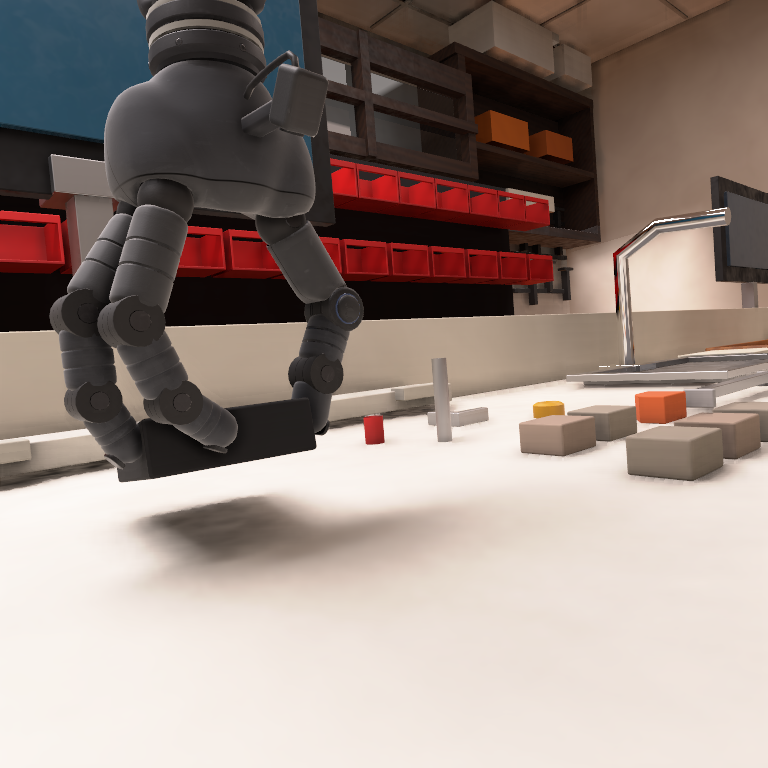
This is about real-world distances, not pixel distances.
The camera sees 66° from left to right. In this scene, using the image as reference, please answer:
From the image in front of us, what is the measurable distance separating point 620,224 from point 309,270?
450.1 cm

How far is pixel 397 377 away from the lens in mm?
1089

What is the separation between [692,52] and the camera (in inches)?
152.31

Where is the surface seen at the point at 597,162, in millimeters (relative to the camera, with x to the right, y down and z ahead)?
(1586, -1645, 4420)

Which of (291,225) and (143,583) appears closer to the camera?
(143,583)

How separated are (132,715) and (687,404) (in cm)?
69.2

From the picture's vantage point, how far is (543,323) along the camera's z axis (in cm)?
139.9

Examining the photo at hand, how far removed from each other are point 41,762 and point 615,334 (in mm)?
1652

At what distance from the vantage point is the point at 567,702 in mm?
165

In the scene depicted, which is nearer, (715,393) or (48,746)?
(48,746)

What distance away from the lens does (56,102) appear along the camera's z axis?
798 mm

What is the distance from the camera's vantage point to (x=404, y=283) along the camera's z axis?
2.770 metres

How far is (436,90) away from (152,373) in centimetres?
323.9

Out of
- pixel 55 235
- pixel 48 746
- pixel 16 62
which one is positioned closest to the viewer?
pixel 48 746

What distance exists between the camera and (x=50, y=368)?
0.716m

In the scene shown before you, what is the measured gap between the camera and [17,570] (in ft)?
1.049

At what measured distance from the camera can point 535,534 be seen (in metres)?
0.310

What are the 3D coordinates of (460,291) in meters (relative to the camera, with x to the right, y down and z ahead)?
(0.389, -0.471, 3.028)

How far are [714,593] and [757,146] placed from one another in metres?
4.331

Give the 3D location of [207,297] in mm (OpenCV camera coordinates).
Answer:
(-632, -309, 2129)

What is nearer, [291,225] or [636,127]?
[291,225]

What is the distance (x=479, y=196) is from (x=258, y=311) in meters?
1.297

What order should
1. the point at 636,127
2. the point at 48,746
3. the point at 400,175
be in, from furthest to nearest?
the point at 636,127
the point at 400,175
the point at 48,746
